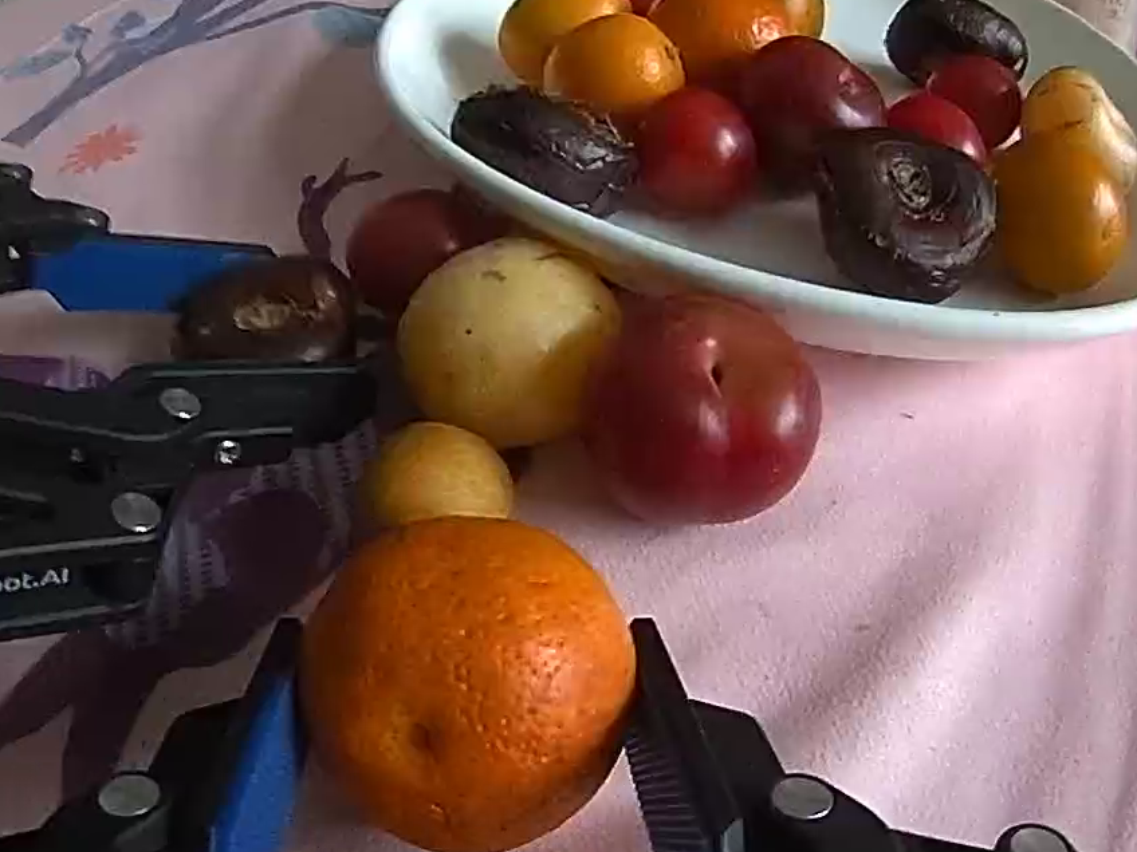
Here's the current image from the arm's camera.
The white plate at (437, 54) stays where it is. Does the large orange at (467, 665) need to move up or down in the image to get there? Up.
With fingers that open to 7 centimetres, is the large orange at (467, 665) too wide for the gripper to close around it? No.
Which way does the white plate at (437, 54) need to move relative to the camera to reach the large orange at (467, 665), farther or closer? Closer.
